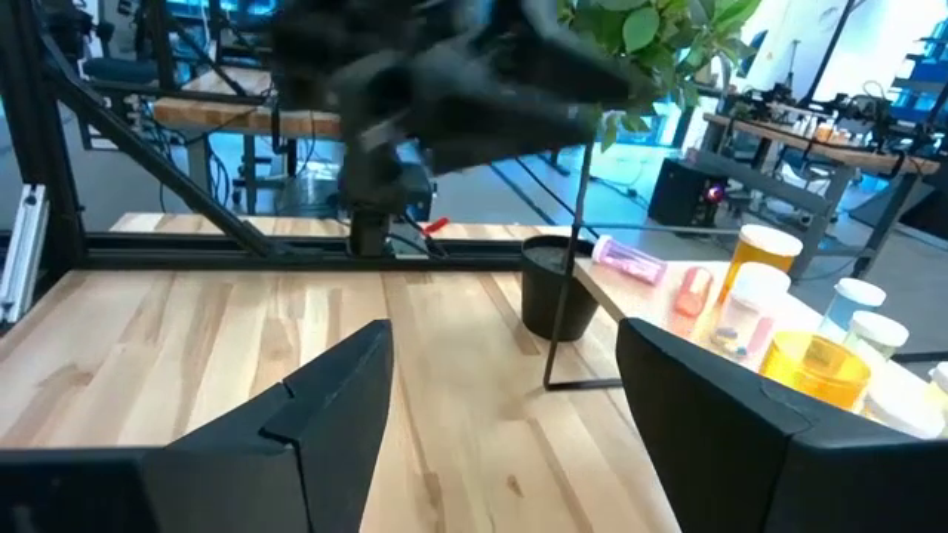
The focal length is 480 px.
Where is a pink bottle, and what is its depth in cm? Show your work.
Position in the image: (613, 253)
Edge pixels: (596, 246), (660, 276)
Size in the image = √((660 − 596)² + (276 − 246)²) = 71 px
Real size ≈ 6.2 cm
Depth = focal length × real size / size in the image = 480 × 6.2 / 71 = 41.9 cm
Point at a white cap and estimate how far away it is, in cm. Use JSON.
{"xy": [853, 289], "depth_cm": 32.3}
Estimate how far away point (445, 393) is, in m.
0.48
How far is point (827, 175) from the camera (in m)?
3.15
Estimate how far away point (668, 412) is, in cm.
8.7
